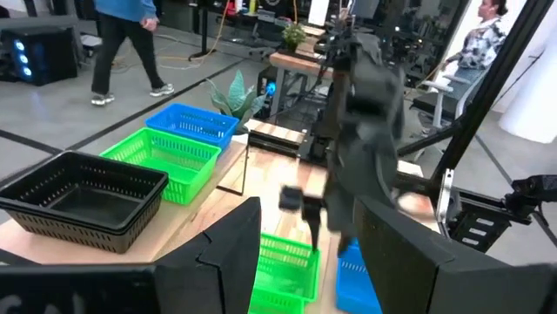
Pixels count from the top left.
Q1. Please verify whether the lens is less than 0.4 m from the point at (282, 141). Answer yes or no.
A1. No.

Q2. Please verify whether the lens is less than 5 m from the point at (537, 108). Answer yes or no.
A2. Yes.

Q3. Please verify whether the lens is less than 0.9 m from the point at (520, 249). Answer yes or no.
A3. No.

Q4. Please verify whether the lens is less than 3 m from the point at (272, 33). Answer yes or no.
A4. No.

